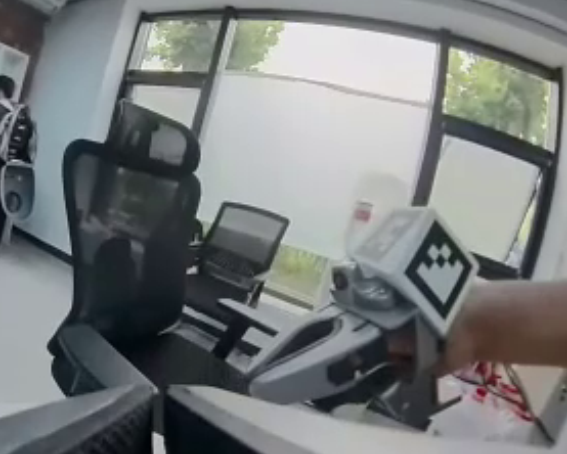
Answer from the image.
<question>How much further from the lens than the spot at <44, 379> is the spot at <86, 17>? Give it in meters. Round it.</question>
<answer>1.27 metres.</answer>
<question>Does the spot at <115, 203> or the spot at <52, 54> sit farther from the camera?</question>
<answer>The spot at <52, 54>.</answer>
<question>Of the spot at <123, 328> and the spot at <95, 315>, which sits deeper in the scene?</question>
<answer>The spot at <123, 328>.</answer>
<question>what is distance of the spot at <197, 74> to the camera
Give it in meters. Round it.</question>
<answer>2.48 metres.</answer>
